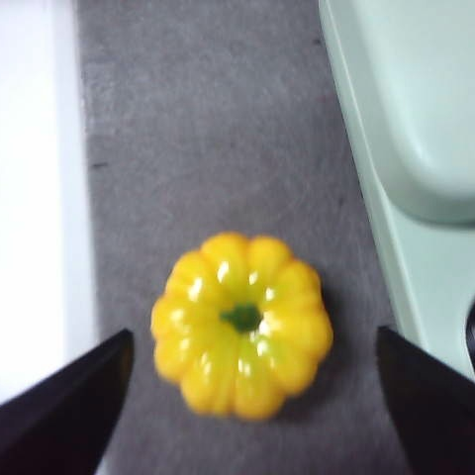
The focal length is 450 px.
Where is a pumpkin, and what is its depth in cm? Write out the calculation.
Position in the image: (241, 321)
Edges: (179, 259), (300, 392)
Apparent size = sqrt((300 - 179)**2 + (392 - 259)**2) = 180 px
Actual size ~ 7.7 cm
Distance from the camera = focal length * actual size / apparent size = 450 * 7.7 / 180 = 19.2 cm
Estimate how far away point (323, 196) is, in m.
0.257
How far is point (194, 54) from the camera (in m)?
0.289
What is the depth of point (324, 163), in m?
0.264
